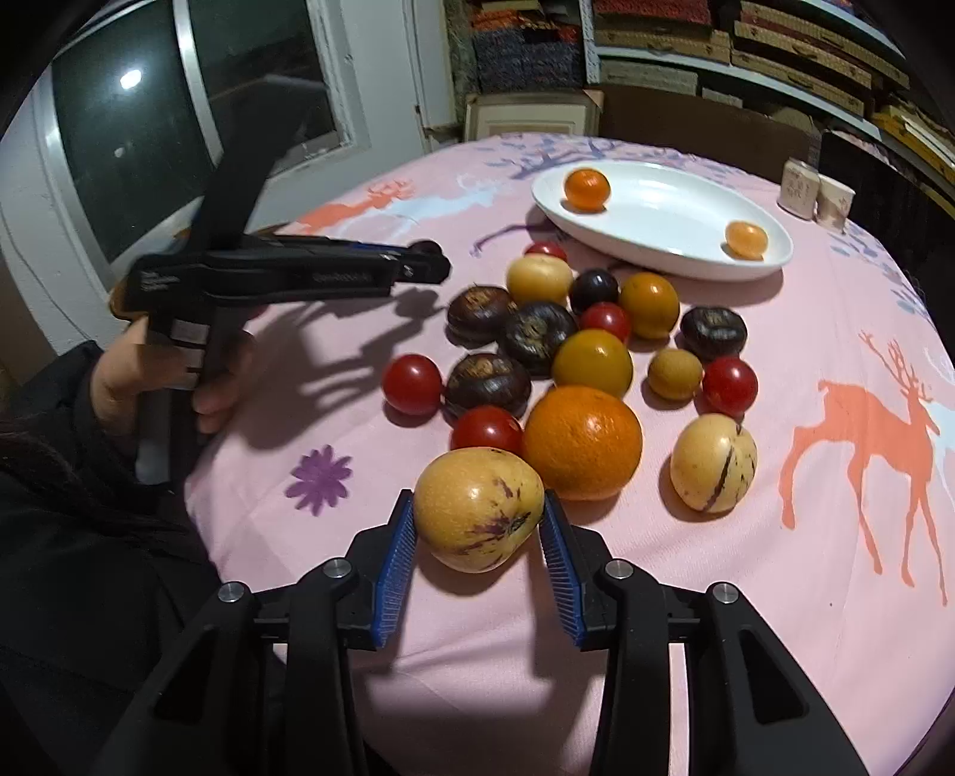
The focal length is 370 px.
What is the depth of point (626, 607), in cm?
6.2
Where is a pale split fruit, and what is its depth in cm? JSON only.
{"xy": [478, 499], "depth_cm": 9.8}
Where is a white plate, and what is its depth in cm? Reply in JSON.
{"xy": [664, 219], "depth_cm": 30.0}
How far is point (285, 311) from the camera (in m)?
0.262
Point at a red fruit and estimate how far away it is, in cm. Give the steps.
Location: (412, 384)
Edges: (412, 354), (412, 415)
Apparent size = 415 - 354 = 61 px
Real size ≈ 2.9 cm
Distance from the camera = focal length × real size / apparent size = 370 × 2.9 / 61 = 17.6 cm
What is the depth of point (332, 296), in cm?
13.7
